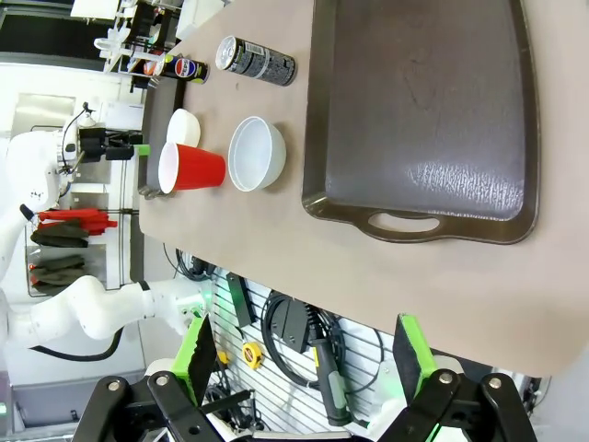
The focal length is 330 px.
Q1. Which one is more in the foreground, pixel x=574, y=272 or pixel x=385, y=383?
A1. pixel x=574, y=272

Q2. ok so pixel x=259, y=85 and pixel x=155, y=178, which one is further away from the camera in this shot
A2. pixel x=155, y=178

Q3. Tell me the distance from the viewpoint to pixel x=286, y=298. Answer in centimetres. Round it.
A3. ~71 centimetres

